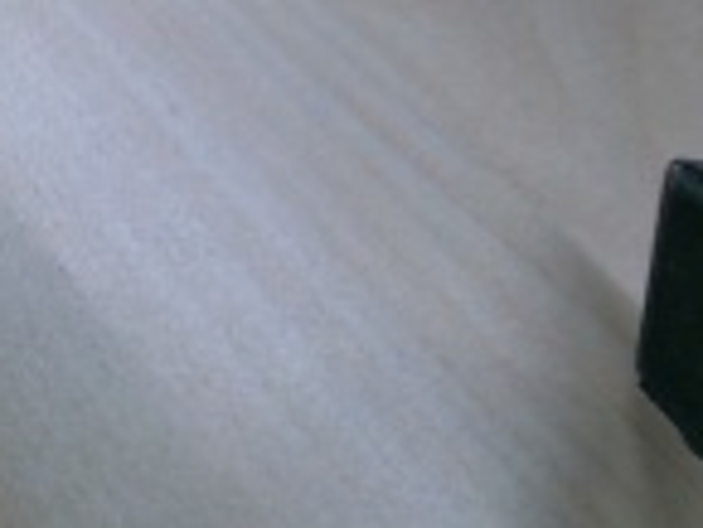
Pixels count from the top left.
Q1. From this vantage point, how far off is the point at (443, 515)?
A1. approximately 10.8 cm

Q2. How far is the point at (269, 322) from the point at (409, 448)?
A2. approximately 1.9 cm

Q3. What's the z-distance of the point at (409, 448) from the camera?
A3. approximately 11.0 cm

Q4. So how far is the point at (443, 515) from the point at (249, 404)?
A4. approximately 2.1 cm

